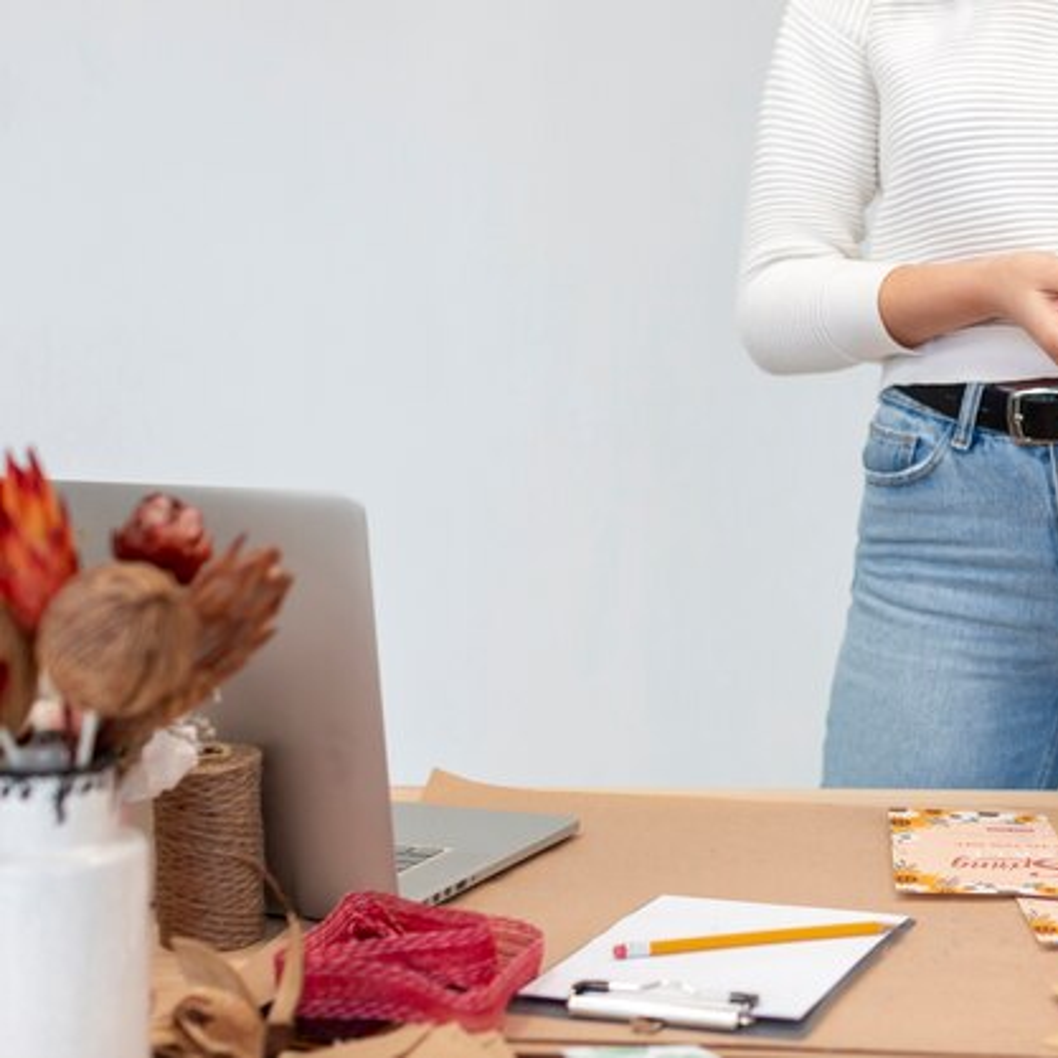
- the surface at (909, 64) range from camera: 2.5 meters
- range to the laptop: 1.8 meters
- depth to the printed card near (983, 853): 2.1 meters
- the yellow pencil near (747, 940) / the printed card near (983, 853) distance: 0.3 meters
